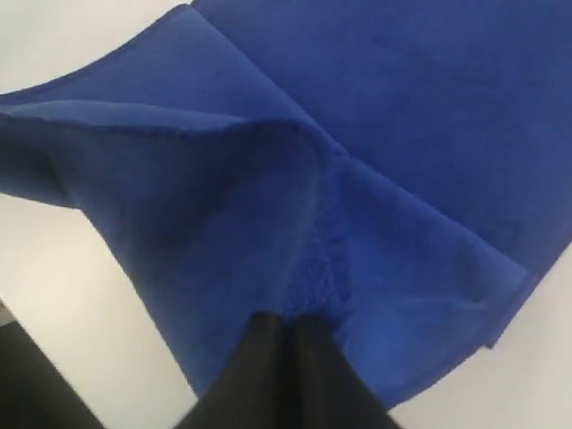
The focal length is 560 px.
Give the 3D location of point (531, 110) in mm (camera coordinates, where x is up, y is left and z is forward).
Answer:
(62, -147, 336)

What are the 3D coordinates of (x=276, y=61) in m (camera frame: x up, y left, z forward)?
(0.102, 0.006, 0.372)

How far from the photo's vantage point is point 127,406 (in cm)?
36.9

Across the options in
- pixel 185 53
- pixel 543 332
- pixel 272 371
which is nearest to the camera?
pixel 272 371

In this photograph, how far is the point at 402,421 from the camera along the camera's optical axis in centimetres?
33.3

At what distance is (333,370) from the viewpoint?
0.092 metres

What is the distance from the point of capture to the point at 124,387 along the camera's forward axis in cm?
37.1

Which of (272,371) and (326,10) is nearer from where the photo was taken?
(272,371)

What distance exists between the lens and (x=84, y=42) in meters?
0.414

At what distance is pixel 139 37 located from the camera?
1.314ft

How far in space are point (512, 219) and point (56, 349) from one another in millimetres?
308

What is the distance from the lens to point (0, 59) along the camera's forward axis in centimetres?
42.5

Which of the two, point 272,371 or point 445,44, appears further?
point 445,44

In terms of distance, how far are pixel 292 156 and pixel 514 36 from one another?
0.154 metres

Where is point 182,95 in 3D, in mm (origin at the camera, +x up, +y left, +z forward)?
(79, 68, 369)

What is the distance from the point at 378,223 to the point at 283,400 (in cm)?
23.1

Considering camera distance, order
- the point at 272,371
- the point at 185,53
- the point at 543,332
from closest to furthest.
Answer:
the point at 272,371 < the point at 543,332 < the point at 185,53

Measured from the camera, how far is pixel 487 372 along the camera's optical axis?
327mm

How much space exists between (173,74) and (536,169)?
23.9cm

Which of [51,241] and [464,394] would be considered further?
[51,241]

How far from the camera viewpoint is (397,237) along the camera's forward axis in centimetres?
32.4

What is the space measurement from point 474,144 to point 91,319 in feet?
0.902

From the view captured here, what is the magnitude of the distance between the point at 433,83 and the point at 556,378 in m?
0.187
